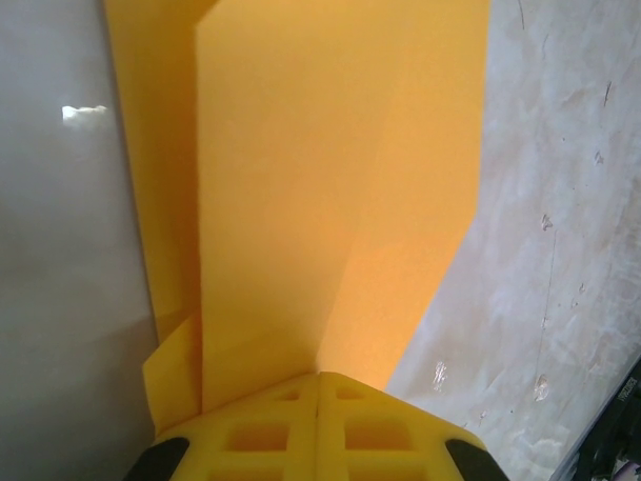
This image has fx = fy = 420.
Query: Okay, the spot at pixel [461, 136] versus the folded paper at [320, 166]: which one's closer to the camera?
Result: the folded paper at [320, 166]
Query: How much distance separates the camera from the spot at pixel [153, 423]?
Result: 6.9 centimeters
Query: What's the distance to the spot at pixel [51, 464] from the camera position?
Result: 5.9 centimeters
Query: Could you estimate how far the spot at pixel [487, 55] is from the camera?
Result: 10.9 centimeters
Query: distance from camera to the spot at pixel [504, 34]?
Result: 11.2 centimeters
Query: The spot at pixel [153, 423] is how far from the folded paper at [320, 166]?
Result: 5.4 centimeters
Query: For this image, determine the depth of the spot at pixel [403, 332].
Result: 11.1 centimeters
